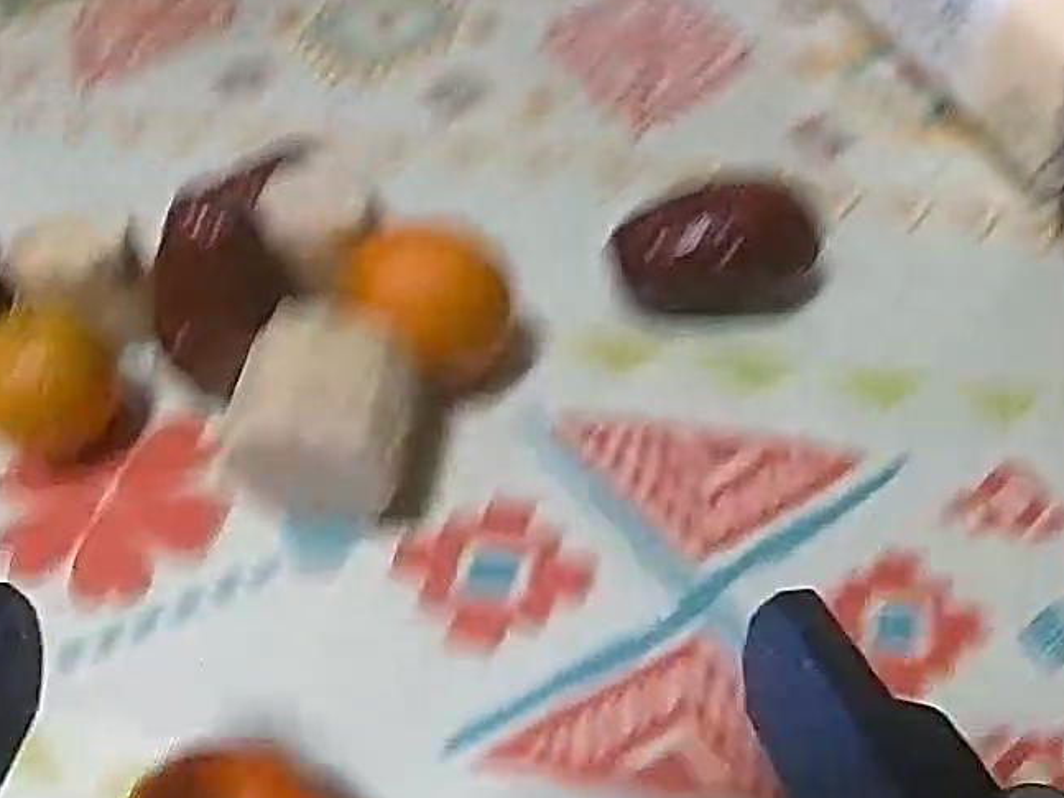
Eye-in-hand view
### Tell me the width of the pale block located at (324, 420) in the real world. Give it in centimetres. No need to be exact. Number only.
3

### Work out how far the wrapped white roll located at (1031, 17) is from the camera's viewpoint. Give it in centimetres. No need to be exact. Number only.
23

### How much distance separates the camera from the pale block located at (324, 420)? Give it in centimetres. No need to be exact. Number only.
18

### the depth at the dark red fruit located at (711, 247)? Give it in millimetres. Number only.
217

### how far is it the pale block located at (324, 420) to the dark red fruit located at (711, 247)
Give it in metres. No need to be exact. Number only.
0.10

